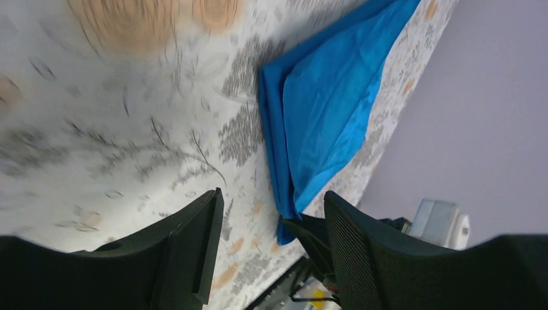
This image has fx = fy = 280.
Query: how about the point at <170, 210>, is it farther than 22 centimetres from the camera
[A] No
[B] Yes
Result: A
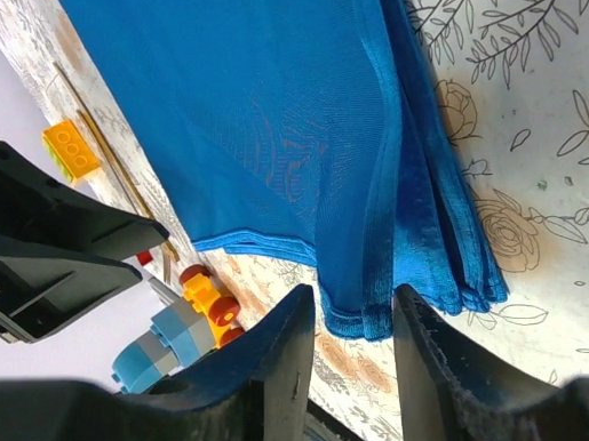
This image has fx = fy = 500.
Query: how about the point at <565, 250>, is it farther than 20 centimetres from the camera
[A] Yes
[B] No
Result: B
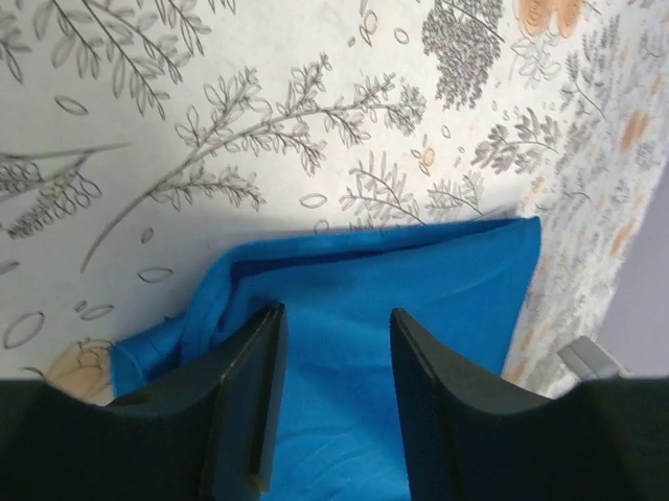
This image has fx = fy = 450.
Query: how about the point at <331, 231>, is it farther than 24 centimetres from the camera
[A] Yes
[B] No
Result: B
